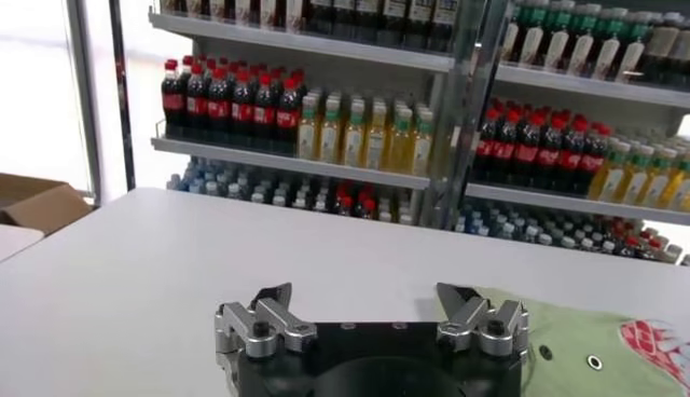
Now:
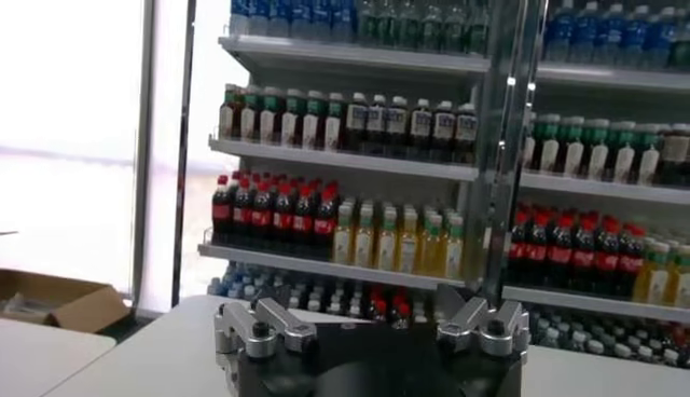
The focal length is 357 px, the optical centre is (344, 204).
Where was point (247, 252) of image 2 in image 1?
[205, 147]
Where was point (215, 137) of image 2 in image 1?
[156, 11]
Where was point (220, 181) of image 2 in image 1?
[168, 66]
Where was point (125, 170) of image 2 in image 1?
[56, 52]
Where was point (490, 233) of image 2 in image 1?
[458, 131]
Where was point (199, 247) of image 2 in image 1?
[153, 141]
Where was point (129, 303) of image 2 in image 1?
[91, 201]
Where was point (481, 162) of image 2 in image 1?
[458, 51]
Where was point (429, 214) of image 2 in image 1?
[399, 108]
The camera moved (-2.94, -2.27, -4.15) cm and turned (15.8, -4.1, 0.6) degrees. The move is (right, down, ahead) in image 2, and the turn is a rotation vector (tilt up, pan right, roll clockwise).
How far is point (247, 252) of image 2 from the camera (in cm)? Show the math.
Same point in image 1: (205, 147)
Lens distortion: small
Without the rotation = (205, 147) rotated by (-15.8, 4.1, -0.6) degrees = (234, 248)
Shift in x = 234 − 247 = -13 px
Pixels from centre = 234 − 344 = -110 px
Depth = (focal length × move right − pixels from centre × move ahead) ÷ shift = (357 × (-2.94) − (-110) × (-4.15)) ÷ (-13) = (-1049.58 − 456.5) ÷ (-13) = -1506.08 ÷ (-13) = 115.9 cm
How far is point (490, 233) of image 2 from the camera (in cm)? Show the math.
Same point in image 1: (458, 131)
Lens distortion: small
Without the rotation = (458, 131) rotated by (-15.8, 4.1, -0.6) degrees = (484, 229)
Shift in x = 484 − 490 = -6 px, too small to triangulate
Depth ≈ 101.0 cm
